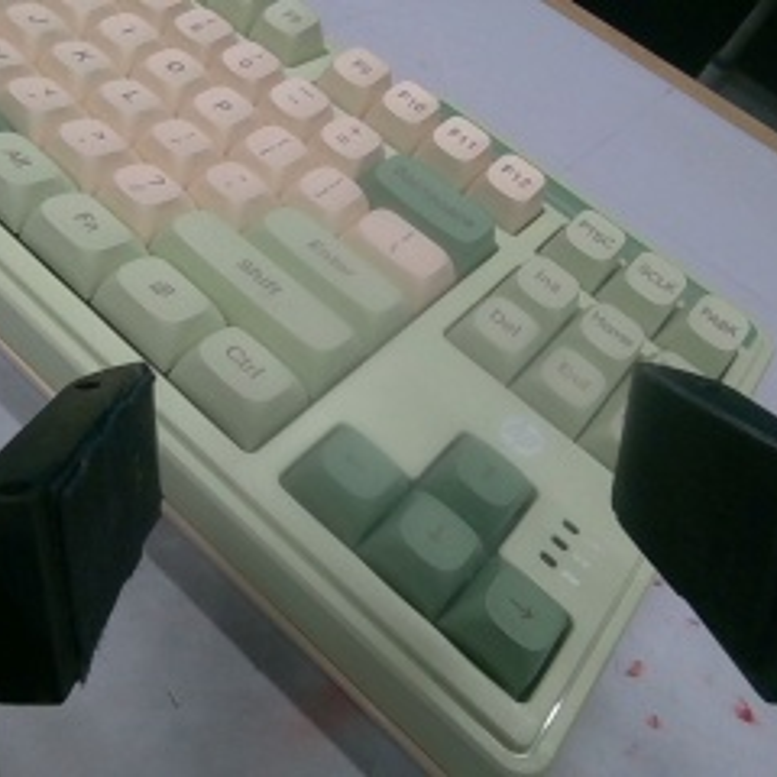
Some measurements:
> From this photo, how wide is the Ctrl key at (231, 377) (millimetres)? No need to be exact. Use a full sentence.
To grasp the Ctrl key at (231, 377), the gripper must open about 23 millimeters.
